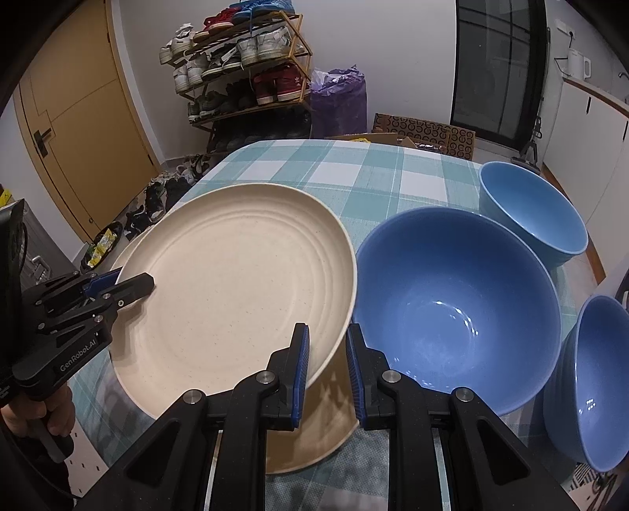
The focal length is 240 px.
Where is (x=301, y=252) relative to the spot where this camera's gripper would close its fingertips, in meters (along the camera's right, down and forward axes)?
(-0.019, -0.051, 0.051)

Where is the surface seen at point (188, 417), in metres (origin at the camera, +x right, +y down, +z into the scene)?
(-0.041, 0.044, 0.054)

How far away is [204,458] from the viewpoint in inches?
1.99

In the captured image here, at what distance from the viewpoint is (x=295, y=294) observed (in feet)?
0.54

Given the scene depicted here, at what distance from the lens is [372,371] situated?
83 millimetres

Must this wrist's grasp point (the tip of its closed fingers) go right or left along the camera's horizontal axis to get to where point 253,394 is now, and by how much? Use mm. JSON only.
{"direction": "left", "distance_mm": 24}

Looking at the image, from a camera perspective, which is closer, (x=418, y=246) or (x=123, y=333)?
(x=123, y=333)

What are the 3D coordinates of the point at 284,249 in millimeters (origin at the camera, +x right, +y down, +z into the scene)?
(-32, -18, 185)

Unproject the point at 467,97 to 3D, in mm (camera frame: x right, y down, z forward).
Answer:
(999, -1238, 1147)

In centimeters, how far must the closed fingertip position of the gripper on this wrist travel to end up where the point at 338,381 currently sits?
5.7

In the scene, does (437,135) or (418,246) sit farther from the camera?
(437,135)

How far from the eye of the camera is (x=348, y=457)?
153mm

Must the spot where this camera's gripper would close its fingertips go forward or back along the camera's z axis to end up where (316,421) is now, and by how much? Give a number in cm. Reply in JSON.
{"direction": "forward", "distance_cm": 2.2}

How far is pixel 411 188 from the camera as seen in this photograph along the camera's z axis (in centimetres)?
35.2

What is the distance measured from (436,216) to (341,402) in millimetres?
170

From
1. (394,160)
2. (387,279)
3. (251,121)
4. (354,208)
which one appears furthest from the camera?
(251,121)

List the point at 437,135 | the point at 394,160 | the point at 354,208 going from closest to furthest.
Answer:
the point at 354,208 < the point at 394,160 < the point at 437,135

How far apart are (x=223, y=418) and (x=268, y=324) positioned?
95 millimetres

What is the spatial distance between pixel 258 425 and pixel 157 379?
0.12 metres

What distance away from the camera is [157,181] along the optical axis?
53.53 inches

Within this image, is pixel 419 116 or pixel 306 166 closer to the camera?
pixel 306 166

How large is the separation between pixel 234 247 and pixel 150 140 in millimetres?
2142

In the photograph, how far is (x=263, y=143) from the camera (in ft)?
1.72

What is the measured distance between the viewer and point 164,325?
155 millimetres

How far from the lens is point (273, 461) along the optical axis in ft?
0.44

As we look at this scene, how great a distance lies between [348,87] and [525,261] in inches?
32.56

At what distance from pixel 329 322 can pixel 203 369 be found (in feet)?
0.30
